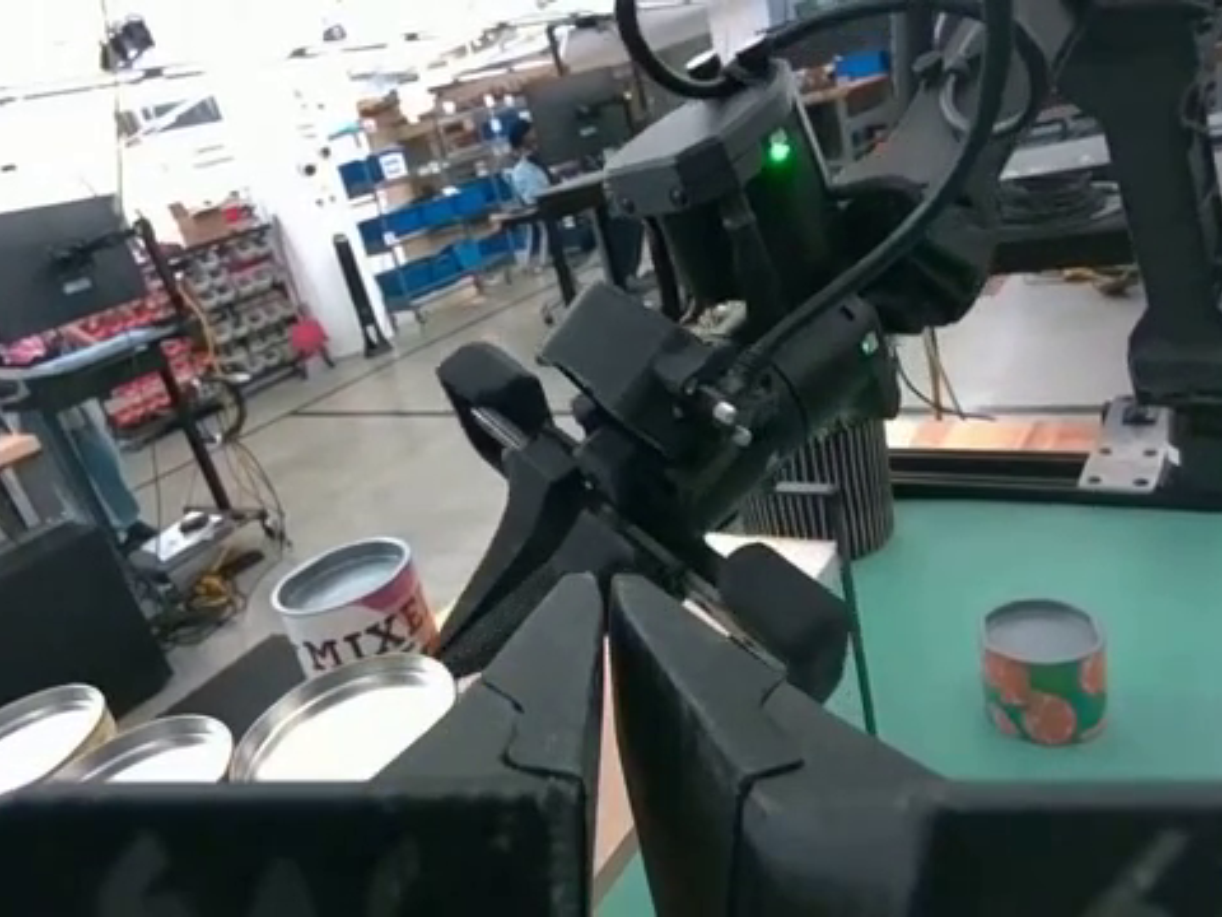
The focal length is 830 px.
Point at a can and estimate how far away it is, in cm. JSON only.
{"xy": [350, 599], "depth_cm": 35.9}
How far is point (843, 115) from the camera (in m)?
4.82
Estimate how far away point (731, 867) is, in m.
0.06
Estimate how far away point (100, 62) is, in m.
4.96
